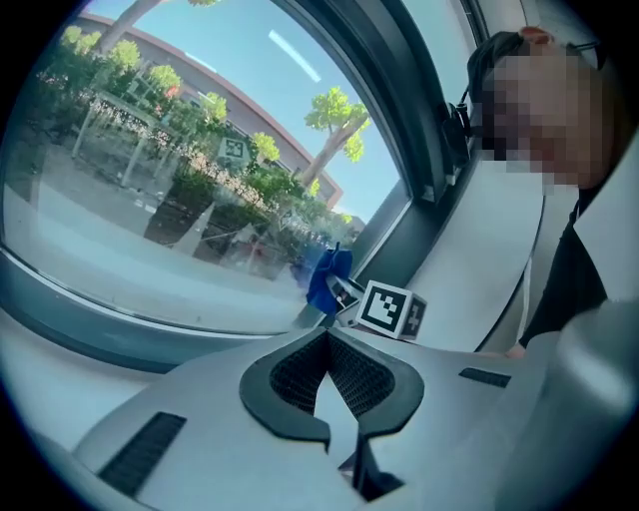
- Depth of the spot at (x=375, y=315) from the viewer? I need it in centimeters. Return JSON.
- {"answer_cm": 19.4}
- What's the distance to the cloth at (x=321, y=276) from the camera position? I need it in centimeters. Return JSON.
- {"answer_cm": 32.1}
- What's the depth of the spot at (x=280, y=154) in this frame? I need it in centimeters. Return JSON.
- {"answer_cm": 24.0}
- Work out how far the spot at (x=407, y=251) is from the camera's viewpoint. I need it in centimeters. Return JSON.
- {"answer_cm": 39.1}
